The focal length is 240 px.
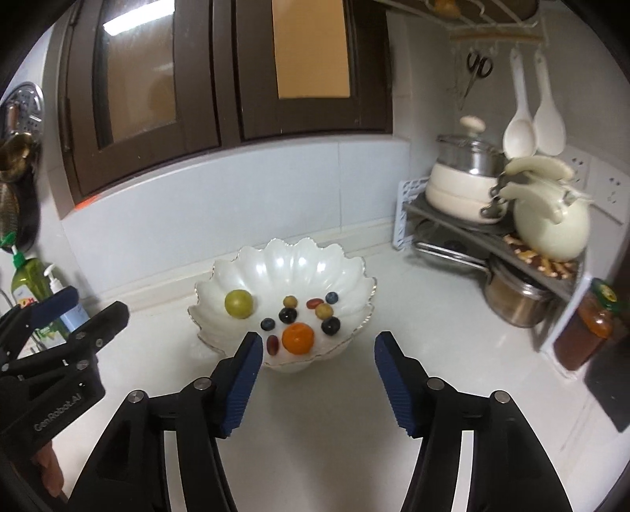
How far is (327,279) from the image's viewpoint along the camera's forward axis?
17.27 inches

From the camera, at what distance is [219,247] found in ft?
1.474

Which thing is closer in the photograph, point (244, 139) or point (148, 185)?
point (148, 185)

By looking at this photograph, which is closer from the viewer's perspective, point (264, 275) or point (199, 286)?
point (199, 286)

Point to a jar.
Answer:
(591, 331)

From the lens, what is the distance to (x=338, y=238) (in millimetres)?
528

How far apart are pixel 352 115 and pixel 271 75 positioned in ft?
0.665

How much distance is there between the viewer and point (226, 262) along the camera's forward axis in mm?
426

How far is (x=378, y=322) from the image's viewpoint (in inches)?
14.91

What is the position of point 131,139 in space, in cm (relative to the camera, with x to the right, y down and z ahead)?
(-36.7, -25.6, 31.6)

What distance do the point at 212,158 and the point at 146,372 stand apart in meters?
0.387

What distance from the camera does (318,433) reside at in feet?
0.781

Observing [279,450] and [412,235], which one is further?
[412,235]

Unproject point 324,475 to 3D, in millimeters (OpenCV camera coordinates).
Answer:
(6, 221, 193)

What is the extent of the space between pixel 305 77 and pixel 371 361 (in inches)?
21.61

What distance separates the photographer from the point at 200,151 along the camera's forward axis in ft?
1.289

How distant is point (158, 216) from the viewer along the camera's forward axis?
0.365 metres

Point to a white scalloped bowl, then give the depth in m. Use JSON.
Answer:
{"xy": [284, 264], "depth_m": 0.466}

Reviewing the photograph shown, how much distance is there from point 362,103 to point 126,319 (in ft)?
1.892
